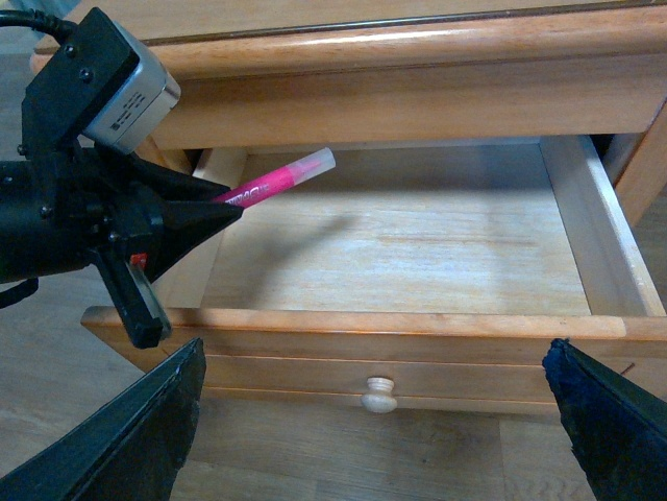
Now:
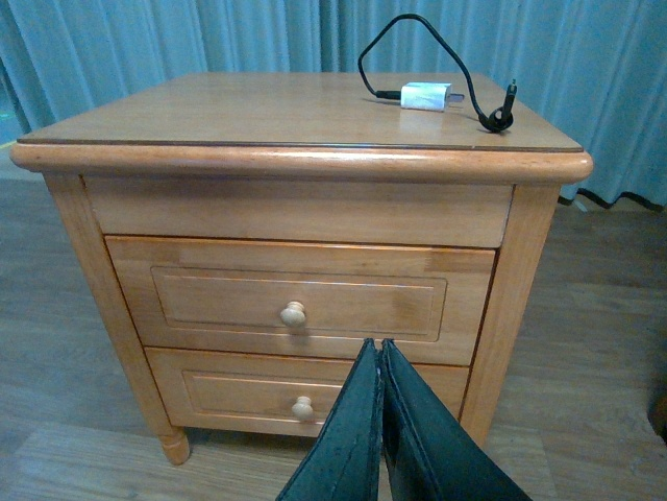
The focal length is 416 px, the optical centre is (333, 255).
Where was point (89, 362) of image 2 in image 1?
hidden
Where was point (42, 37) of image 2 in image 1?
out of view
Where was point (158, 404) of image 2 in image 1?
hidden
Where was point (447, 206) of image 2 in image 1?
[589, 86]
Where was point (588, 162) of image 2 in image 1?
out of view
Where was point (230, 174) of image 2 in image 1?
[308, 71]
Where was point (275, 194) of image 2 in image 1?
[364, 89]
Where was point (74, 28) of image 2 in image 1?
out of view
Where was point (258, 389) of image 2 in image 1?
hidden
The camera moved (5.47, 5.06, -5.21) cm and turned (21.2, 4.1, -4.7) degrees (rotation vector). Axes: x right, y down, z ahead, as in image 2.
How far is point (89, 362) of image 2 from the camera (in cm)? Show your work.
Match in image 1: hidden, so can't triangulate
Depth by eye ≈ 81.1 cm
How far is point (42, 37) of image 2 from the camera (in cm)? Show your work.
Match in image 1: out of view, so can't triangulate
Depth by eye ≈ 137.8 cm
